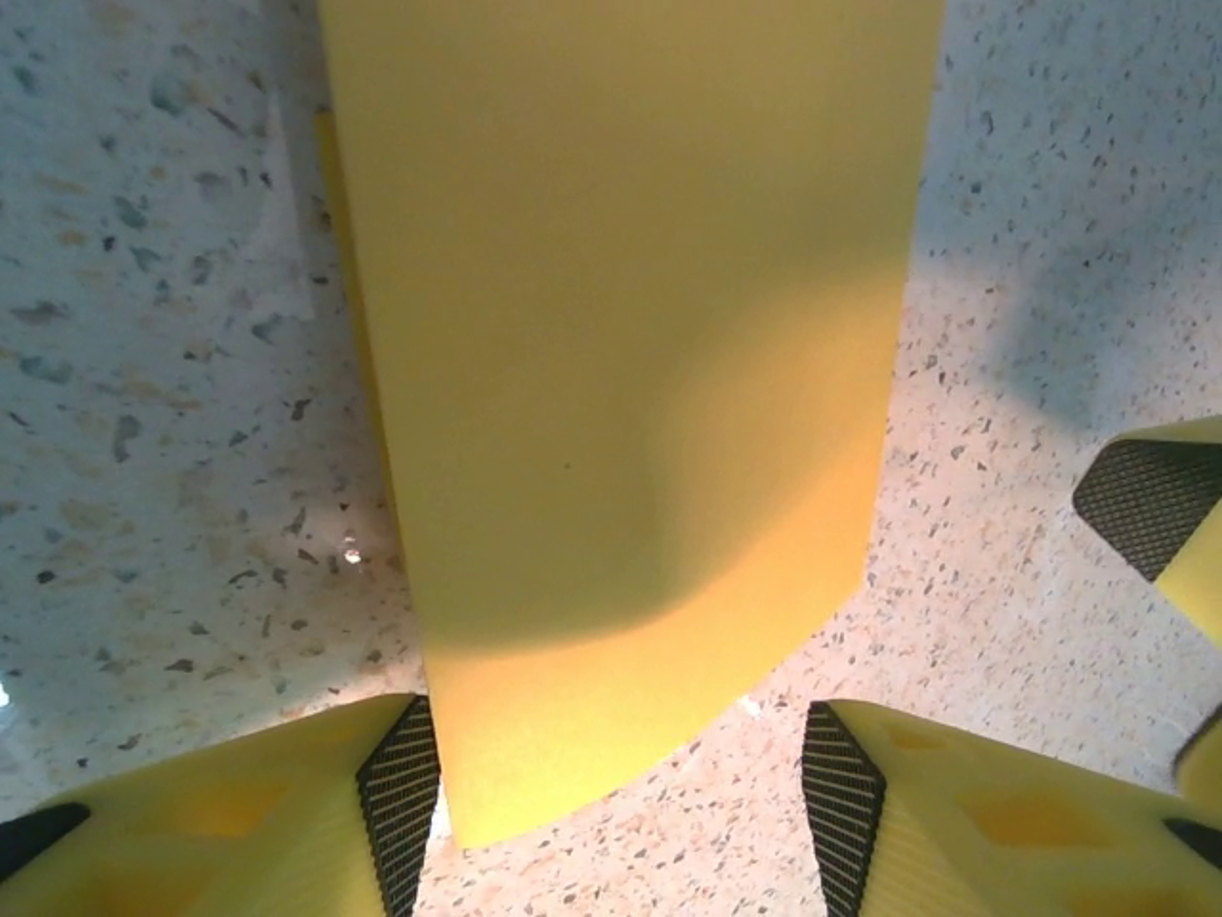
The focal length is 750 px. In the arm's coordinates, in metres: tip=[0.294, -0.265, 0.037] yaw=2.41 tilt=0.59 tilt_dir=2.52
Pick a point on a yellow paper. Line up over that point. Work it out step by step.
Yellow paper: pixel (634, 211)
Going straight down, the gripper lands at: (560, 662)
Error right in the picture ≈ 0.015 m
Error up in the picture ≈ 0.060 m
Picture right, in the arm's axes = (cos(yaw), sin(yaw)) = (cos(2.41), sin(2.41)) = (-0.744, 0.668)
Picture up, in the arm's axes = (-sin(yaw), cos(yaw)) = (-0.668, -0.744)
Move = error right × picture right + error up × picture up = 0.015 × (-0.744, 0.668) + 0.060 × (-0.668, -0.744) = (-0.051, -0.035) m
New position = tip + move = (0.294, -0.265) + (-0.051, -0.035) = (0.243, -0.300) m
Length of the move = √((-0.051)² + (-0.035)²) = 0.062 m
Lined up to begin with (within 0.02 m)? 0.062 ≥ 0.02, so no
